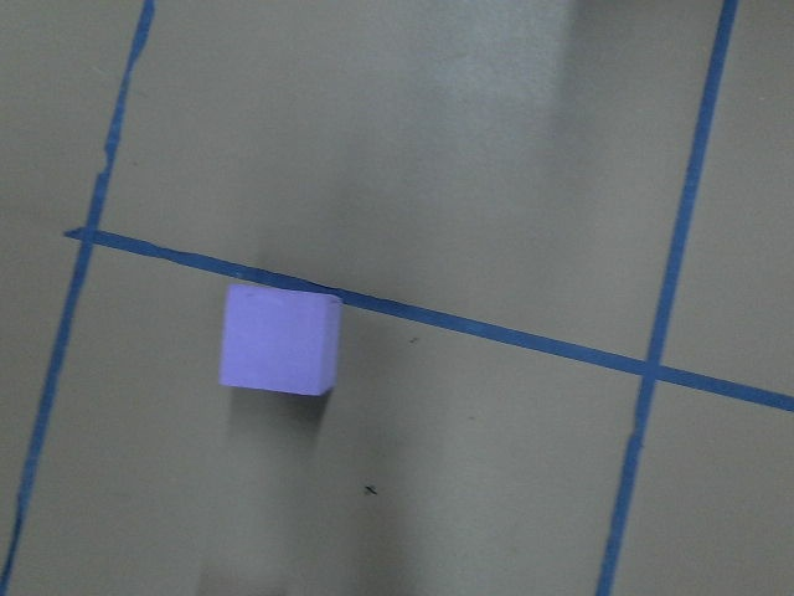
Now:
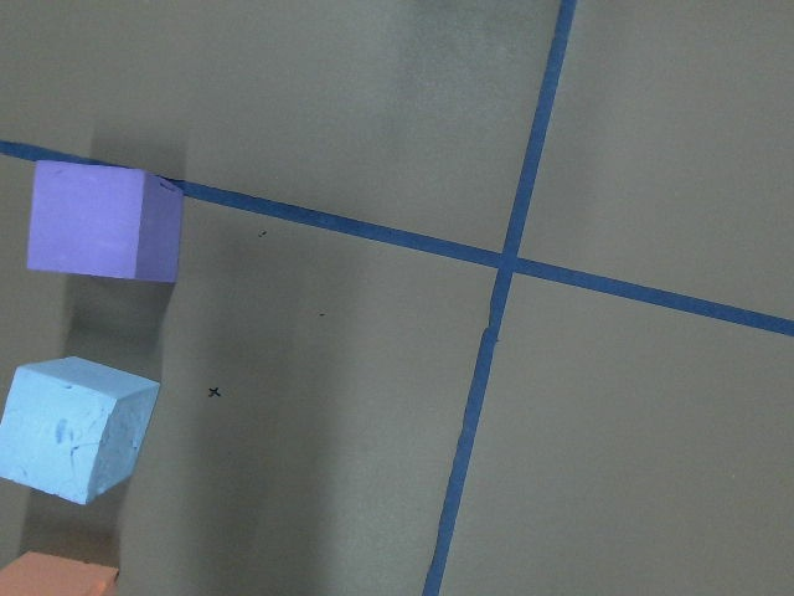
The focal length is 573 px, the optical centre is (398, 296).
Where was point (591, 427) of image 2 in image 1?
[738, 535]
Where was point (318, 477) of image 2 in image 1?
[467, 576]
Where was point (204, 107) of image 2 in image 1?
[362, 222]
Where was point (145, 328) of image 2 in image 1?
[306, 428]
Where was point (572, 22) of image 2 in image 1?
[713, 138]
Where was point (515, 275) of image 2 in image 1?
[660, 382]
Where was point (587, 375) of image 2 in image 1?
[733, 483]
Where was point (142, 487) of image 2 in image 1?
[300, 579]
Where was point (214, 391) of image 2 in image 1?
[370, 490]
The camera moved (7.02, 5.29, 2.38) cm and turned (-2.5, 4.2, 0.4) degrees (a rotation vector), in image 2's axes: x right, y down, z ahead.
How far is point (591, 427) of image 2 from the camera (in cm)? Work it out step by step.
In image 1: (738, 535)
Lens distortion: small
Without the rotation = (738, 535) rotated by (2.5, -4.2, -0.4) degrees = (680, 495)
Parallax in x = 680 - 591 = 89 px
Pixels from centre = 680 - 398 = 282 px
Depth = (focal length * move right - pixels from centre * move ahead) / parallax = (573 * 7.02 - 282 * 2.38) / 89 = (4022.46 - 671.16) / 89 = 3351.3 / 89 = 37.7 cm
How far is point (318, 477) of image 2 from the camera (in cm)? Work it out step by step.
In image 1: (467, 576)
Lens distortion: small
Without the rotation = (467, 576) rotated by (2.5, -4.2, -0.4) degrees = (426, 544)
Parallax in x = 426 - 318 = 108 px
Pixels from centre = 426 - 398 = 28 px
Depth = (focal length * move right - pixels from centre * move ahead) / parallax = (573 * 7.02 - 28 * 2.38) / 108 = (4022.46 - 66.64) / 108 = 3955.82 / 108 = 36.6 cm
